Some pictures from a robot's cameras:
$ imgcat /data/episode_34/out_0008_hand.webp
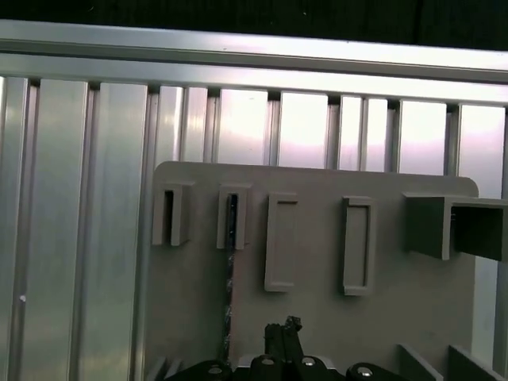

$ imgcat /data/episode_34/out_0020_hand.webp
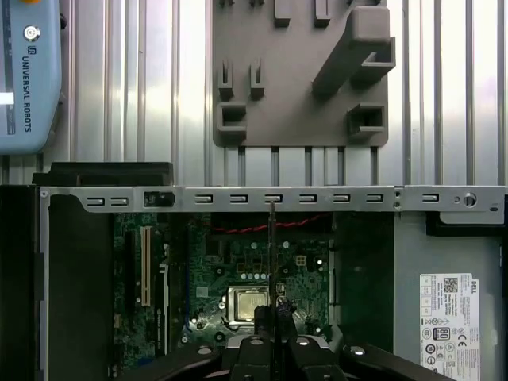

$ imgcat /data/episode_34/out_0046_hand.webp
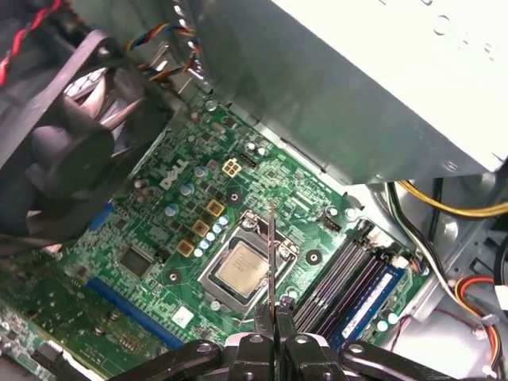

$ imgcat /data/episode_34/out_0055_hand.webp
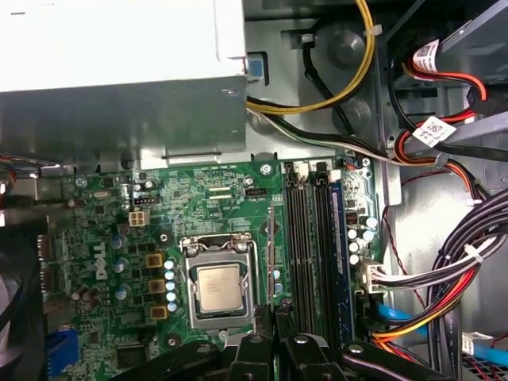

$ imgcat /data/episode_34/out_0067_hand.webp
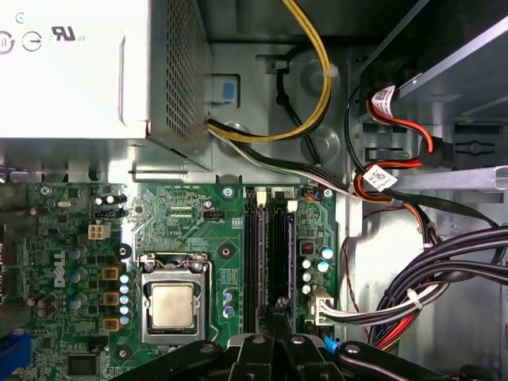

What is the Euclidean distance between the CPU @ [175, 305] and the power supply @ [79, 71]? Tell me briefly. 178 mm
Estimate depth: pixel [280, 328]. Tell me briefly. Approximately 128 mm.
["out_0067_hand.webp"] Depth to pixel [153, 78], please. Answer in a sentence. I'd estimate 90 mm.
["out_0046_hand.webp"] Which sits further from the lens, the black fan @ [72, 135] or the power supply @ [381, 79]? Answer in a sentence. The black fan is further.
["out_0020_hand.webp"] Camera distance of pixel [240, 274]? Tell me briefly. Estimated at 356 mm.
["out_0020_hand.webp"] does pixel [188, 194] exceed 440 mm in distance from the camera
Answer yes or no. No
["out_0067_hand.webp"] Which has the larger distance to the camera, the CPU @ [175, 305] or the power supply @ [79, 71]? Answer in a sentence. The CPU is further.
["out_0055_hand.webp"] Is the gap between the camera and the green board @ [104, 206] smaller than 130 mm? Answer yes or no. No
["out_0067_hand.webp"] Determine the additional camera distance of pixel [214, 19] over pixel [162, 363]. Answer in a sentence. Pixel [214, 19] is farther by 113 mm.
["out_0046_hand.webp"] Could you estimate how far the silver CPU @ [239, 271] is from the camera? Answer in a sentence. The silver CPU @ [239, 271] sits about 230 mm away.
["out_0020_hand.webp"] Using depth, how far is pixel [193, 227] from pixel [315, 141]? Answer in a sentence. I get 173 mm.
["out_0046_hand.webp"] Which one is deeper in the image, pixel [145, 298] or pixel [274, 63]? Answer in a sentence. My answer is pixel [145, 298].
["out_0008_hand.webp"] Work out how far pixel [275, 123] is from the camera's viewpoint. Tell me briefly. Around 206 mm.
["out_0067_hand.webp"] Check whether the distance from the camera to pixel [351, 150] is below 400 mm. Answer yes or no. Yes
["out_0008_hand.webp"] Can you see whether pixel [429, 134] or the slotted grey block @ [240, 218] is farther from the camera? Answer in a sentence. It would be pixel [429, 134].
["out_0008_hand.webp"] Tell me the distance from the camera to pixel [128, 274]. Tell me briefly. About 201 mm from the camera.
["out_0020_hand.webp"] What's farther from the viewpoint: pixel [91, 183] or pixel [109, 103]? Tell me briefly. Looks like pixel [109, 103].
